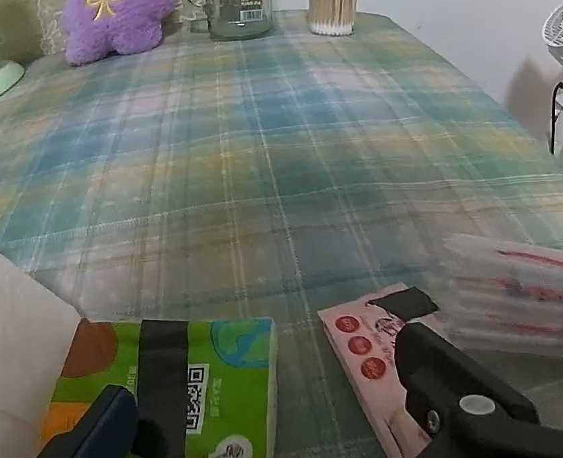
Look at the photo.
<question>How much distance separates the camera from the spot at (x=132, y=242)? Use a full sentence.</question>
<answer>From the lens, the spot at (x=132, y=242) is about 0.195m away.</answer>
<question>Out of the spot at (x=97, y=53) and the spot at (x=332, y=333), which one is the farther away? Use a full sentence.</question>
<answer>Of the two, the spot at (x=97, y=53) and the spot at (x=332, y=333), the farther is the spot at (x=97, y=53).</answer>
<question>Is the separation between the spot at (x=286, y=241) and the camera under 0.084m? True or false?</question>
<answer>False.</answer>
